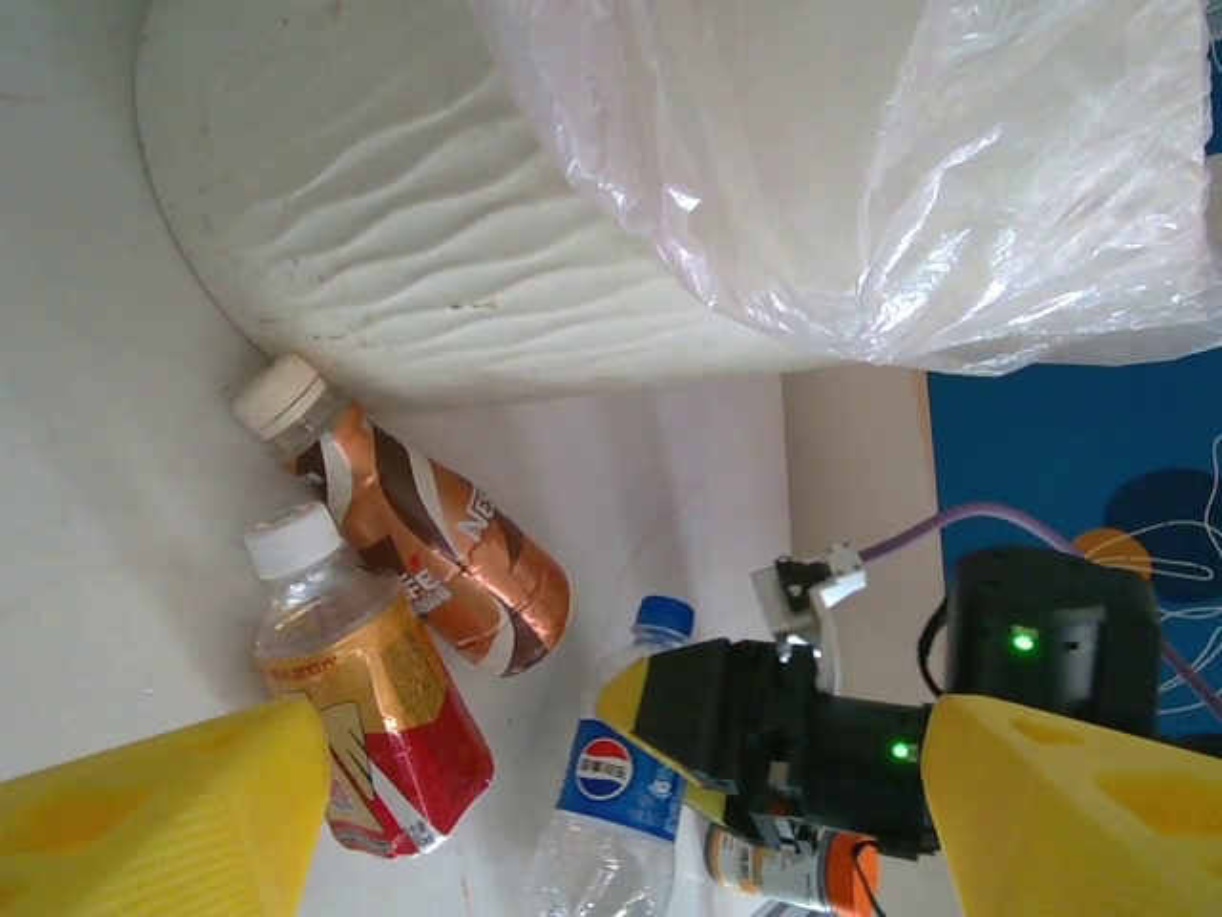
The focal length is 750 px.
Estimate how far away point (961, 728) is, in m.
0.084
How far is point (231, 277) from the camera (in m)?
0.272
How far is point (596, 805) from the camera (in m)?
0.334
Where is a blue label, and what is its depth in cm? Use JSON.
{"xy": [617, 784], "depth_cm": 33.7}
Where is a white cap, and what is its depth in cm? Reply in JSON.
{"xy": [298, 535], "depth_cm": 26.5}
